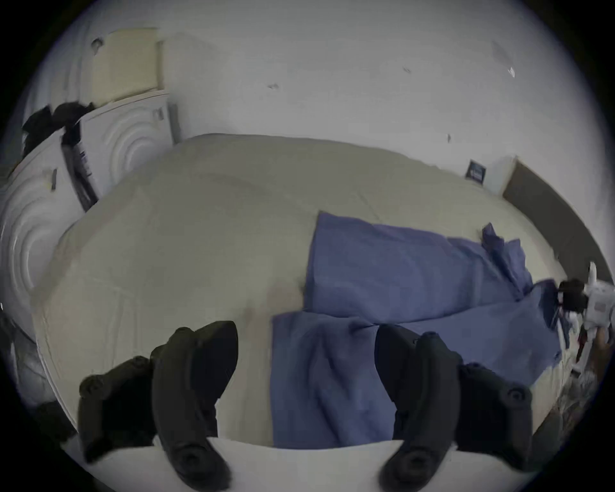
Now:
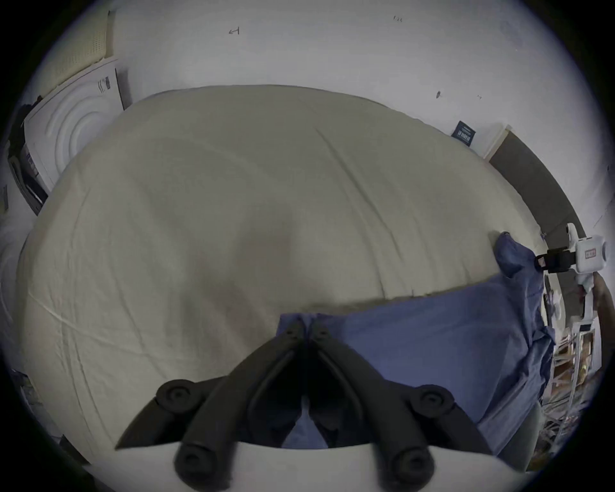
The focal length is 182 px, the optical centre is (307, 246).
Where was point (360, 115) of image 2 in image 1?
[384, 166]
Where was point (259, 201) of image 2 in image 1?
[316, 229]
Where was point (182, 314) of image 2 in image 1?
[261, 294]
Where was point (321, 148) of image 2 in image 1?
[355, 195]
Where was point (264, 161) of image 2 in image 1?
[316, 202]
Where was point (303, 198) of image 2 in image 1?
[346, 229]
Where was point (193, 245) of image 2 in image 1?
[270, 251]
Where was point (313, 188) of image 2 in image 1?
[352, 222]
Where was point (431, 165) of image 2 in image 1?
[443, 205]
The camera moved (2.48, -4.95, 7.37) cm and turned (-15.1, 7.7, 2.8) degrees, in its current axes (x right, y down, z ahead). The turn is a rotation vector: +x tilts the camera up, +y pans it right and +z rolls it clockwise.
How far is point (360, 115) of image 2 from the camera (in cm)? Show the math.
Match in image 1: (384, 166)
Lens distortion: too large to triangulate
Estimated depth ≈ 41.5 cm
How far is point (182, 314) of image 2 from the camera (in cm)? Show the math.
Match in image 1: (261, 294)
Lens distortion: too large to triangulate
Estimated depth ≈ 11.8 cm
